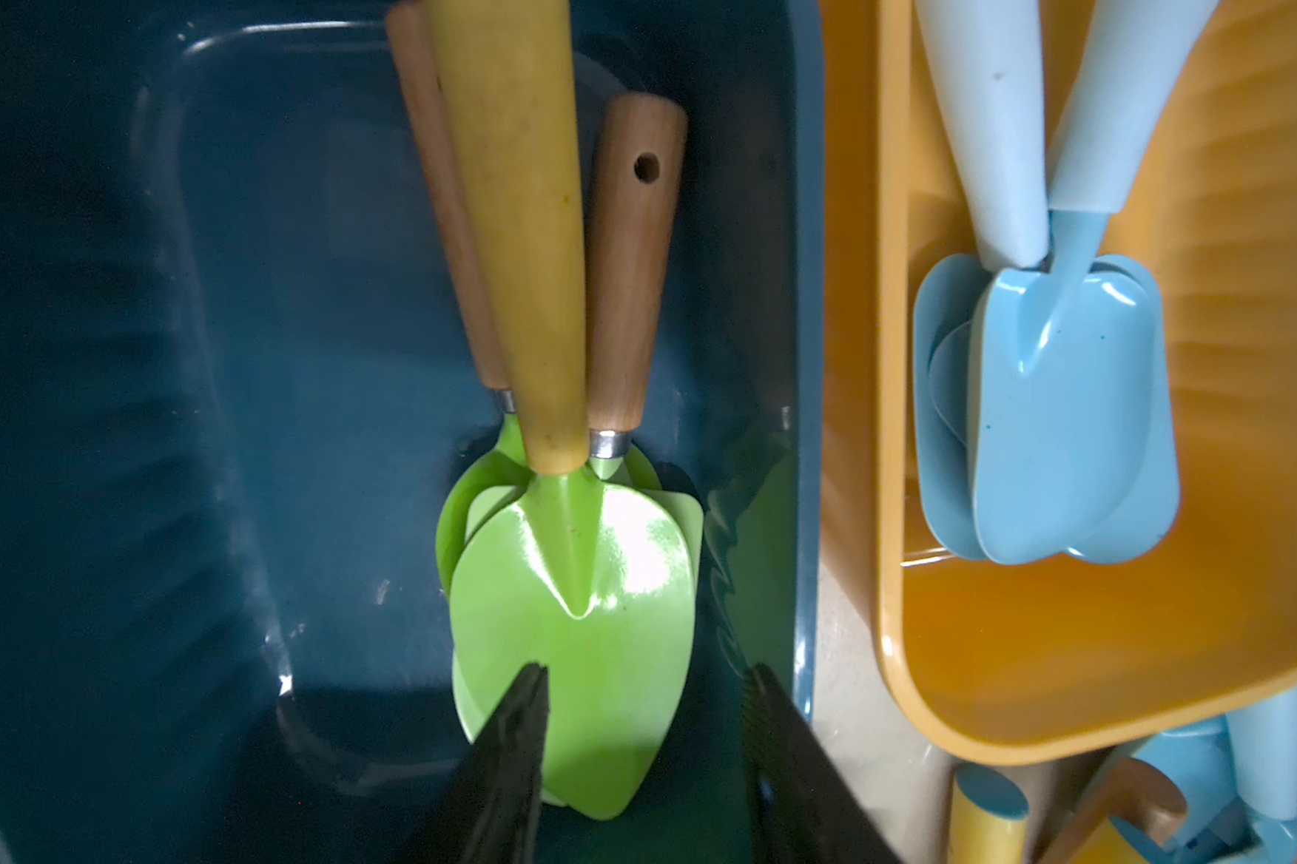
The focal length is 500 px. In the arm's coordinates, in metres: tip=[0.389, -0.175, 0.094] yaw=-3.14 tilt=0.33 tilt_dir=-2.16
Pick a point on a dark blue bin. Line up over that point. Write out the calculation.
Dark blue bin: pixel (227, 403)
Where the gripper would land: (624, 564)
Error right in the picture ≈ -0.105 m
Error up in the picture ≈ 0.044 m
Picture right, in the arm's axes = (cos(yaw), sin(yaw)) = (cos(-3.14), sin(-3.14)) = (-1.000, -0.002)
Picture up, in the arm's axes = (-sin(yaw), cos(yaw)) = (0.002, -1.000)
Move = error right × picture right + error up × picture up = -0.105 × (-1.000, -0.002) + 0.044 × (0.002, -1.000) = (0.105, -0.044) m
Target = tip + move = (0.389, -0.175) + (0.105, -0.044) = (0.494, -0.219) m
Distance to move = √(0.105² + (-0.044)²) = 0.114 m
Lined up to begin with (within 0.02 m)? 0.114 ≥ 0.02, so no
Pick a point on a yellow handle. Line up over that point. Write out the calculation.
Yellow handle: pixel (499, 21)
Where the gripper would land: (624, 564)
Error right in the picture ≈ -0.023 m
Error up in the picture ≈ 0.108 m
Picture right, in the arm's axes = (cos(yaw), sin(yaw)) = (cos(-3.14), sin(-3.14)) = (-1.000, -0.002)
Picture up, in the arm's axes = (-sin(yaw), cos(yaw)) = (0.002, -1.000)
Move = error right × picture right + error up × picture up = -0.023 × (-1.000, -0.002) + 0.108 × (0.002, -1.000) = (0.023, -0.108) m
Target = tip + move = (0.389, -0.175) + (0.023, -0.108) = (0.412, -0.283) m
Distance to move = √(0.023² + (-0.108)²) = 0.110 m
Lined up to begin with (within 0.02 m)? 0.110 ≥ 0.02, so no
